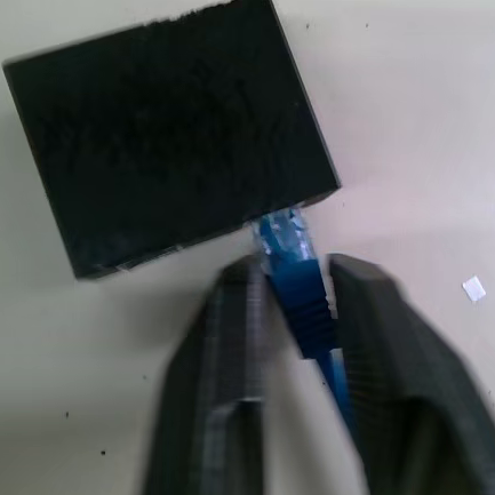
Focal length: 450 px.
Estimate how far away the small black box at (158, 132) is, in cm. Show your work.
Real size ≈ 5.4 cm
Edge pixels: (41, 173), (301, 83)
Size in the image = sqrt((301 - 41)^2 + (173 - 83)^2) = 275 px
Depth = focal length * real size / size in the image = 450 * 5.4 / 275 = 8.8 cm
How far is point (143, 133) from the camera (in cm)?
8.8
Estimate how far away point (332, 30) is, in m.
0.117
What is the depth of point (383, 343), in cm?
6.8
